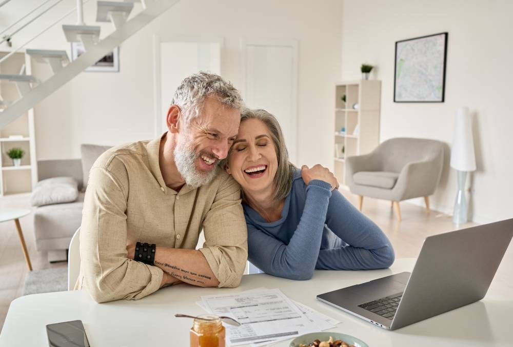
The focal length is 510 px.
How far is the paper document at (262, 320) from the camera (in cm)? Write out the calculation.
Opposite edges: (199, 301), (312, 324)
True size across the view ≈ 30.6 cm
Size in pixels = sqrt((312 - 199)^2 + (324 - 301)^2) = 115 px
Distance from the camera = focal length * true size / size in pixels = 510 * 30.6 / 115 = 135.7 cm
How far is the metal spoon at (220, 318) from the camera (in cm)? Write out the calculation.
Opposite edges: (176, 314), (240, 323)
True size across the view ≈ 13.8 cm
Size in pixels = sqrt((240 - 176)^2 + (323 - 314)^2) = 65 px
Distance from the camera = focal length * true size / size in pixels = 510 * 13.8 / 65 = 108.3 cm
